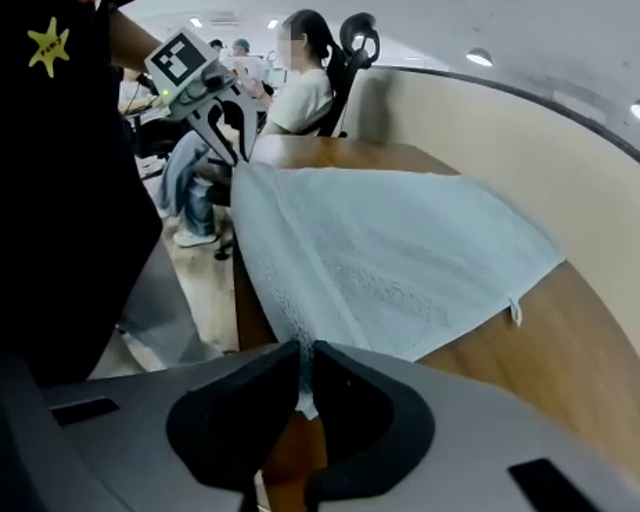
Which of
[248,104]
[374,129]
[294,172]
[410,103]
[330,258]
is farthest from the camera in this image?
[374,129]

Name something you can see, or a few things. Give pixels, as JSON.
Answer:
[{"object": "curved partition", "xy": [572, 165]}]

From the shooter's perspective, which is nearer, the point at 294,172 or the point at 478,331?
the point at 478,331

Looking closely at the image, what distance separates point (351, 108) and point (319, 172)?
34.76 inches

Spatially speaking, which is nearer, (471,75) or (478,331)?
(478,331)

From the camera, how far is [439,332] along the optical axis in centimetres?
15.4

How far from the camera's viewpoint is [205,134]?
23.9 cm

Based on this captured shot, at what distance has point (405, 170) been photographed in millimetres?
425

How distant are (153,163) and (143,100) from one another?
0.506 meters

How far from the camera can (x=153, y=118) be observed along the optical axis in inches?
39.92

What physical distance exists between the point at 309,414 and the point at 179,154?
95.1cm

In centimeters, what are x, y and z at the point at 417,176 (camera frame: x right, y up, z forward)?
(20.6, 16.3, 40.0)

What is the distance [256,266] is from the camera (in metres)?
0.163

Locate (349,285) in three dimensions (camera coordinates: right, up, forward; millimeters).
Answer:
(25, -25, 176)

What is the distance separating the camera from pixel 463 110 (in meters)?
0.444

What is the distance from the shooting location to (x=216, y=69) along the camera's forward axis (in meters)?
0.184

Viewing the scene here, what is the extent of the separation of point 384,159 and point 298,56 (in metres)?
0.591

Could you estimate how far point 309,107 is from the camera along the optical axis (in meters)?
0.654
